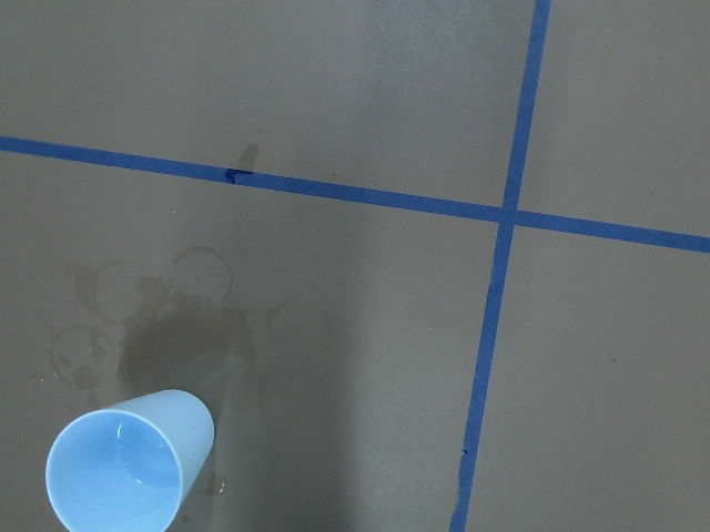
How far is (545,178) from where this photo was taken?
0.341 meters

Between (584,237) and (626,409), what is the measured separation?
11.9cm

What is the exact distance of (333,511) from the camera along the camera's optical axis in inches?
13.97

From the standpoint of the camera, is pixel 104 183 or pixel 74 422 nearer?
pixel 74 422

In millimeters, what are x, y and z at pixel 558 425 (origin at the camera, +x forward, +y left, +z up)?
(345, -137, -109)

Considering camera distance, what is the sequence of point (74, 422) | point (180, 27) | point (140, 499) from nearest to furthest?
point (74, 422) < point (140, 499) < point (180, 27)

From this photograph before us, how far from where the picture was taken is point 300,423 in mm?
354

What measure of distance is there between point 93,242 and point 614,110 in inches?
14.36

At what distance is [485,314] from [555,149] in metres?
0.119

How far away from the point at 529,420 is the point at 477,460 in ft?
0.146

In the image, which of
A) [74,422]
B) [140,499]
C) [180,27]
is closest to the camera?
[74,422]

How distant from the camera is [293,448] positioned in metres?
0.355

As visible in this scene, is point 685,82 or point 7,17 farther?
point 7,17

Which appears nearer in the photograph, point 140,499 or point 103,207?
point 140,499

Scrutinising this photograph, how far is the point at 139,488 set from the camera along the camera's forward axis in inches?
13.06

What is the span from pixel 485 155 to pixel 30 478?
1.291ft

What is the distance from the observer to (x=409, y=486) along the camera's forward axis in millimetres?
352

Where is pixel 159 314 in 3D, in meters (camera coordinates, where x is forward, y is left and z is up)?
(0.357, 0.137, -0.035)

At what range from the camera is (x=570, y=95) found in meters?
0.339

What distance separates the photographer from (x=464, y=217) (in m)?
0.344

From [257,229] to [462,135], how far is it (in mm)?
152

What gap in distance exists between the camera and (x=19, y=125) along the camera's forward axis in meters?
0.358

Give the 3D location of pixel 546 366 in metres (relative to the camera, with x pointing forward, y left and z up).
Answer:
(0.344, -0.129, -0.069)
